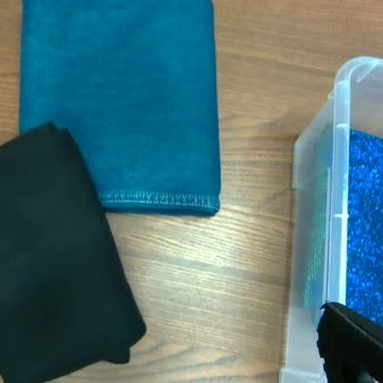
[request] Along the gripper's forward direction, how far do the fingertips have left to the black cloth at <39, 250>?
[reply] ~20.2 cm
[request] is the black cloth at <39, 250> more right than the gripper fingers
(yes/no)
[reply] No
